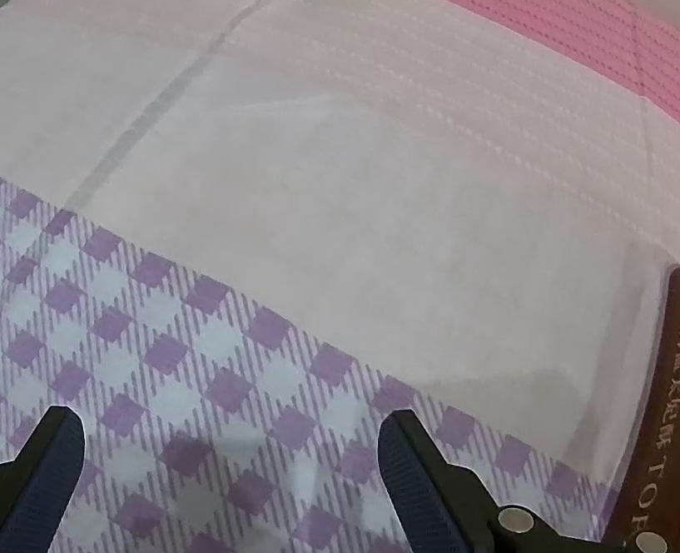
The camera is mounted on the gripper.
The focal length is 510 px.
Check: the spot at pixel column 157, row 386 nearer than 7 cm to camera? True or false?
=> False
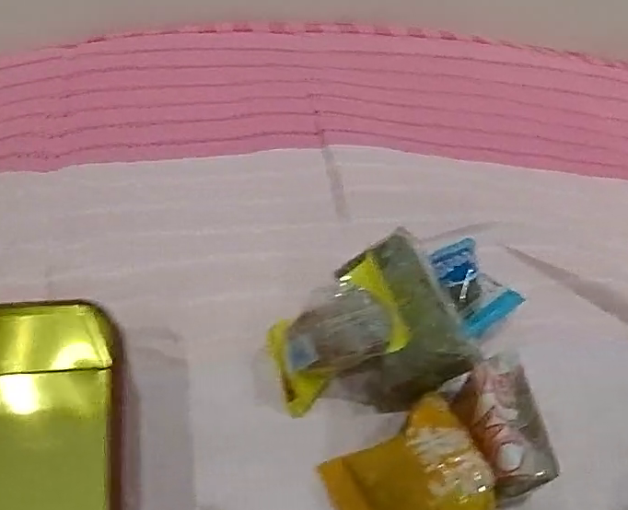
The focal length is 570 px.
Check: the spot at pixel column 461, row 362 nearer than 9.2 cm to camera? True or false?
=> False
